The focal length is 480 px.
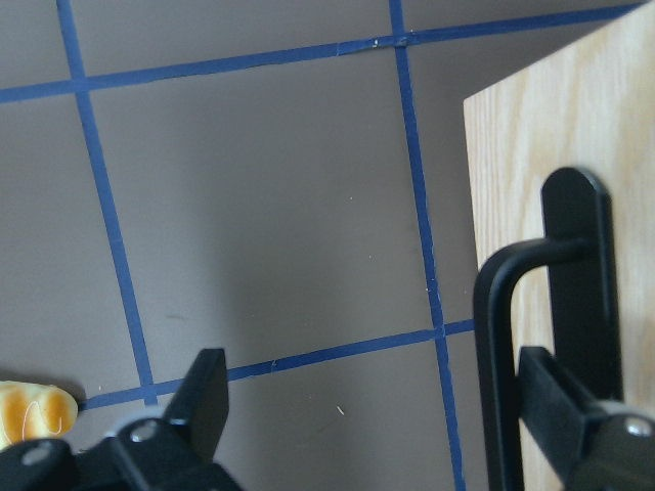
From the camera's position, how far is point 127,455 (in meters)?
0.09

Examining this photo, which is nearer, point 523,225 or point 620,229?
point 620,229

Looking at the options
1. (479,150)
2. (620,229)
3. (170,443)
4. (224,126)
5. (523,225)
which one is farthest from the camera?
(224,126)

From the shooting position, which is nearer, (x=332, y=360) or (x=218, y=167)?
(x=218, y=167)

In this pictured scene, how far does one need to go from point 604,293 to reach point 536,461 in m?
0.10

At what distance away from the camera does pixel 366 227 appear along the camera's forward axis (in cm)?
37.2

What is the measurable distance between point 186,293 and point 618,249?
0.29m

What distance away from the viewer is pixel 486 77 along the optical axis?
1.212 feet

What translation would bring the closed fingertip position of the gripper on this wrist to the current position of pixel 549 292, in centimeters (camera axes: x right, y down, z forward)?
(7.1, -2.0, 2.6)

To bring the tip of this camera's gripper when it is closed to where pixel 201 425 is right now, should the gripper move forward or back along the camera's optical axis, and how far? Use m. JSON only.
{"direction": "back", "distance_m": 0.043}

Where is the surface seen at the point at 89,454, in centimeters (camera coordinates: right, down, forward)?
(-5.2, 4.5, 10.1)

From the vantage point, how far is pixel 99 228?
13.78 inches

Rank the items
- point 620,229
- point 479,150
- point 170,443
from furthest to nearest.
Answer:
point 479,150, point 620,229, point 170,443

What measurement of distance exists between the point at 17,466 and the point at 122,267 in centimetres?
28.6

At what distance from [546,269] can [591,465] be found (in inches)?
4.81

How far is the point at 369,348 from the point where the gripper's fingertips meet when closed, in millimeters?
229

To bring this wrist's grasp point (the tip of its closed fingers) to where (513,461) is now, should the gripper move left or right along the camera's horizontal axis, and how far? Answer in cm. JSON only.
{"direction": "right", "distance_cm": 4.2}

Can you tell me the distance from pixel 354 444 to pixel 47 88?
1.164 ft

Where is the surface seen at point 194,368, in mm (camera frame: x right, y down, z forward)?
(-38, 34, 129)

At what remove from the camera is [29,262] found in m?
0.35

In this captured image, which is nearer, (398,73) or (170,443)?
(170,443)

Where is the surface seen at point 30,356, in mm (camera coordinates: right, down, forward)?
(-227, 84, 354)

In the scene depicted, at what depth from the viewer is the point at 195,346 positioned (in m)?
0.37

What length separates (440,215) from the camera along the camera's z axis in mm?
377

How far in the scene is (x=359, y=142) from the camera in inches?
14.33

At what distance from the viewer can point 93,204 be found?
348mm

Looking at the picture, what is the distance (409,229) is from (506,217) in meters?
0.15
